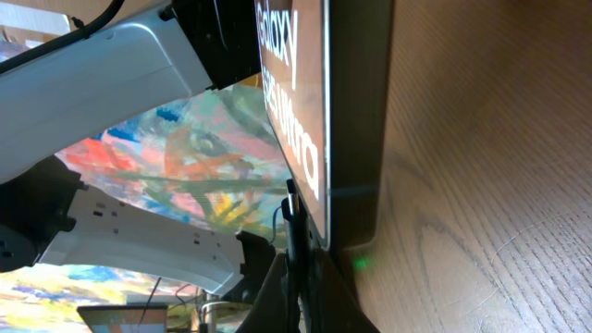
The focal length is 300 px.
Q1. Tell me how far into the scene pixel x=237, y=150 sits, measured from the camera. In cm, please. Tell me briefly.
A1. Roughly 103.2 cm from the viewpoint.

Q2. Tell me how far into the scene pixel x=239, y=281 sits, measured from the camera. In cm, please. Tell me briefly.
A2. Roughly 36.9 cm from the viewpoint.

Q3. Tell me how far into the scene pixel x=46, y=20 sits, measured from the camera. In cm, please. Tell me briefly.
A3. Roughly 67.0 cm from the viewpoint.

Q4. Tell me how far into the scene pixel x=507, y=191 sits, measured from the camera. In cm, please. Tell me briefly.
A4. Roughly 23.6 cm from the viewpoint.

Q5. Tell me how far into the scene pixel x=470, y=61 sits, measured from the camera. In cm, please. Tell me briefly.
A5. Roughly 27.6 cm from the viewpoint.

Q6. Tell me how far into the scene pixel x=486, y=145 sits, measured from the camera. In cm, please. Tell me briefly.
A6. Roughly 25.6 cm from the viewpoint.

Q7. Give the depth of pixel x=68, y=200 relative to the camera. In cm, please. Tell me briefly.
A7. 27.1 cm, roughly.

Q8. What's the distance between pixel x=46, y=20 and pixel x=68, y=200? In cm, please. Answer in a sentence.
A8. They're about 64.0 cm apart.

